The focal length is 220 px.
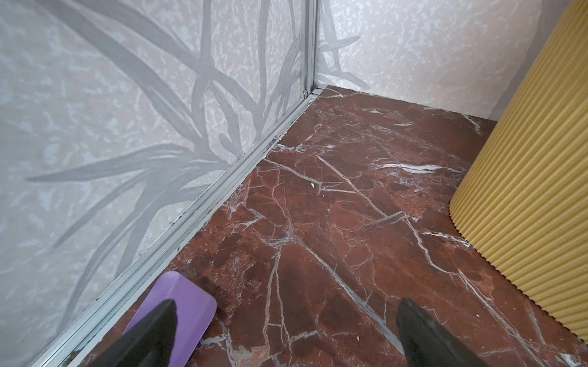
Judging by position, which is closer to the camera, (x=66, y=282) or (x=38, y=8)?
(x=38, y=8)

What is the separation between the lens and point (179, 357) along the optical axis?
7.06 inches

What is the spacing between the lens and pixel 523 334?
0.203 meters

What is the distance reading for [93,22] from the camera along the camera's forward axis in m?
0.195

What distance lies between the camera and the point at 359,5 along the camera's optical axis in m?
0.437

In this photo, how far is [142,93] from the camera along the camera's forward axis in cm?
24.9

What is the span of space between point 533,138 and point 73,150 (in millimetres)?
390

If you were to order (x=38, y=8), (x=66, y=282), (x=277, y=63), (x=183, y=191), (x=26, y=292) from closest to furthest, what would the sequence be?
(x=38, y=8)
(x=26, y=292)
(x=66, y=282)
(x=183, y=191)
(x=277, y=63)

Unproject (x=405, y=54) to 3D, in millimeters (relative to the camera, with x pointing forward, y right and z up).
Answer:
(452, 220, 240)

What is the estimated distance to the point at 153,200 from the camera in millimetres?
304

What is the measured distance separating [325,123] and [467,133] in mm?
245

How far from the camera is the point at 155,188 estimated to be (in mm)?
301

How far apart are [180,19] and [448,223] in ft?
1.312

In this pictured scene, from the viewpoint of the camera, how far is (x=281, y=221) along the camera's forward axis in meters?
0.287

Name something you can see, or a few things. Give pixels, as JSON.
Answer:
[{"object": "pink handle", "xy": [180, 314]}]

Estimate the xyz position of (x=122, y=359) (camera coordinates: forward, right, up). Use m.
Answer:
(0.063, -0.051, -0.049)

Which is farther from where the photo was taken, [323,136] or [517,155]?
[323,136]

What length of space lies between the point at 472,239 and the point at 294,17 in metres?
0.469
